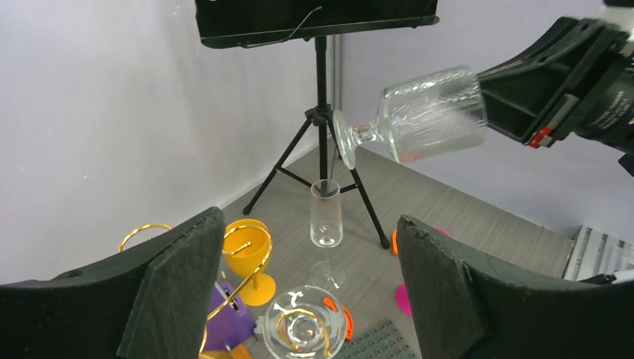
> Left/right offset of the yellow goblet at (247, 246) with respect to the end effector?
Left by 11.7 cm
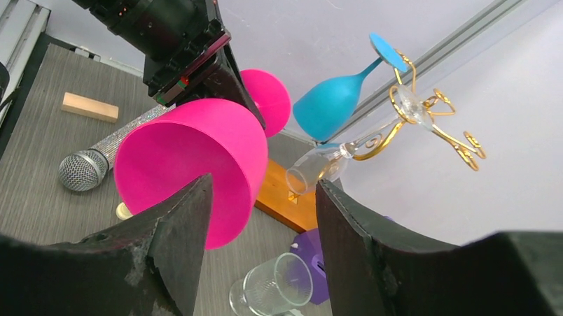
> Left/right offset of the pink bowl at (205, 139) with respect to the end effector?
Left by 3.0 cm
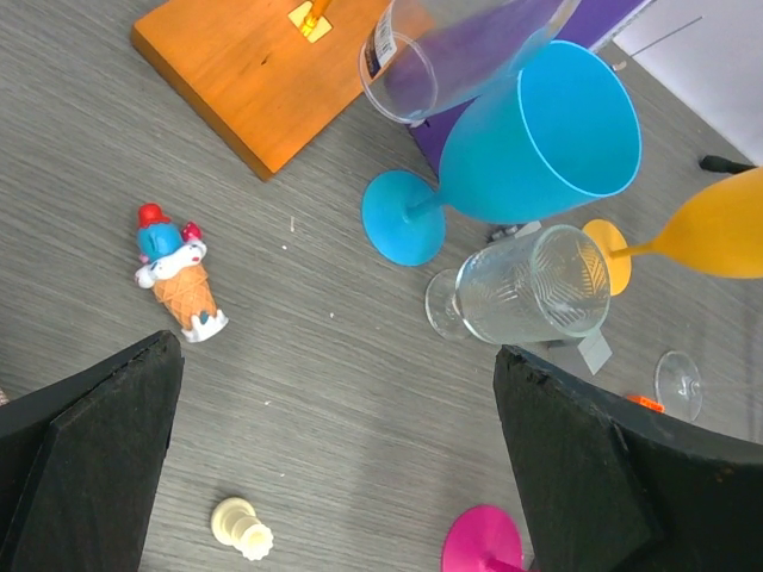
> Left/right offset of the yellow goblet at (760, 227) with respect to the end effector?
Right by 28.1 cm
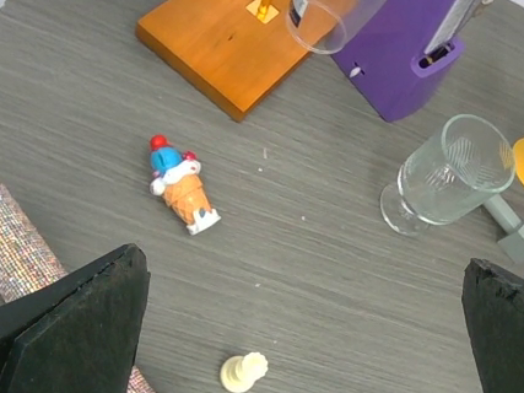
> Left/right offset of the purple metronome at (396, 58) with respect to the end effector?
Right by 7.7 cm
